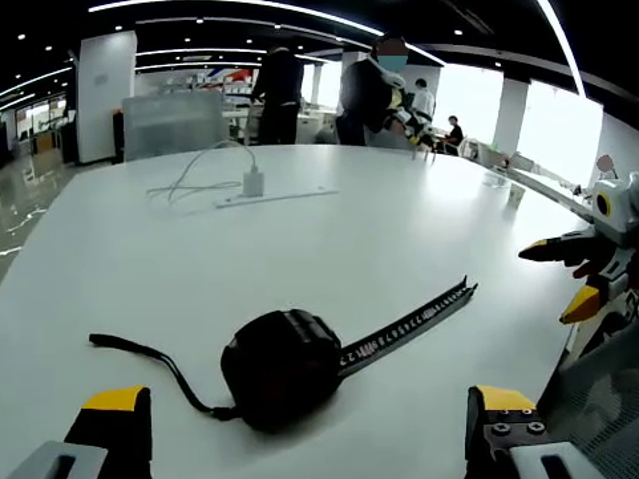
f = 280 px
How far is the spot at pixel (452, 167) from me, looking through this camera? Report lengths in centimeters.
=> 138.1
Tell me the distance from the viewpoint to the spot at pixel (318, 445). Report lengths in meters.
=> 0.174
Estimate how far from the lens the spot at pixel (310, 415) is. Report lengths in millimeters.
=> 197
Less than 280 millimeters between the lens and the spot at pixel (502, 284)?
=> No
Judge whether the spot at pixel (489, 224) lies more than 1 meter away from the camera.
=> No
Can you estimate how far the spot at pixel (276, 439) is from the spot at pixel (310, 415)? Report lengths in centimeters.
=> 3.5
